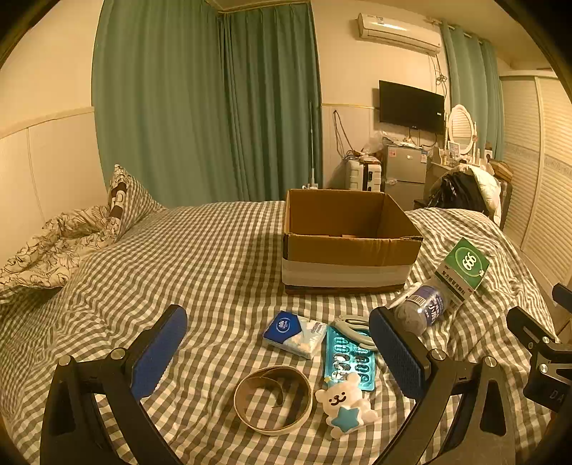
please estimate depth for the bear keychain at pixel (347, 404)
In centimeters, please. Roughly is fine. The z-distance from the camera to the bear keychain at pixel (347, 404) is 17 centimeters.
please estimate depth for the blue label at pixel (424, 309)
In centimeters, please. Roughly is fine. The z-distance from the camera to the blue label at pixel (424, 309) is 26 centimeters.
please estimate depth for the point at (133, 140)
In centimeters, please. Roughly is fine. The z-distance from the camera to the point at (133, 140) is 86 centimeters.
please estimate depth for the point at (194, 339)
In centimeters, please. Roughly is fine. The z-distance from the camera to the point at (194, 339) is 30 centimeters.
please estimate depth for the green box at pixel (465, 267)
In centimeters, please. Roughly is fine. The z-distance from the camera to the green box at pixel (465, 267) is 26 centimeters.
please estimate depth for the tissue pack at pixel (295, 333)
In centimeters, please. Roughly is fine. The z-distance from the camera to the tissue pack at pixel (295, 333) is 28 centimeters.
